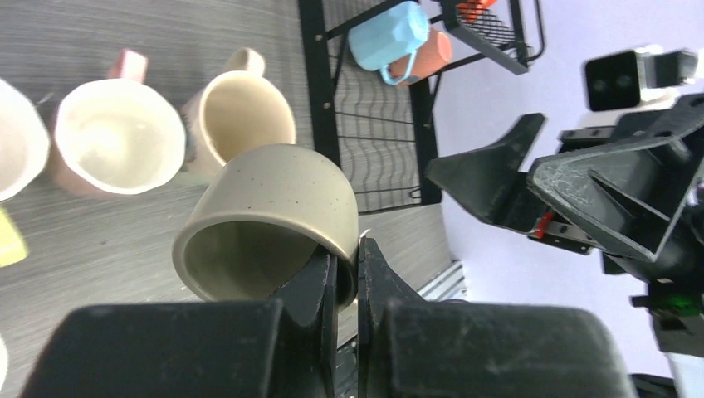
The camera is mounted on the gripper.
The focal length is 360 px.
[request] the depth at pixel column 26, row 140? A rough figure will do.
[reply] The depth is 22 centimeters.
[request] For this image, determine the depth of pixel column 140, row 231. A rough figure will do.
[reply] Pixel column 140, row 231 sits about 36 centimeters away.
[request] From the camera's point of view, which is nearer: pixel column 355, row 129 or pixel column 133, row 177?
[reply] Pixel column 133, row 177 is in front.
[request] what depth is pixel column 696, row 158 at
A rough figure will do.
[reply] Somewhere near 19 centimeters.
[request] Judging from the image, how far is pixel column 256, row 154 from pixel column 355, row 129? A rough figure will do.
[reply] Looks like 48 centimeters.
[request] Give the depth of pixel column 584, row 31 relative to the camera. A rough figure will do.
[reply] Approximately 62 centimeters.
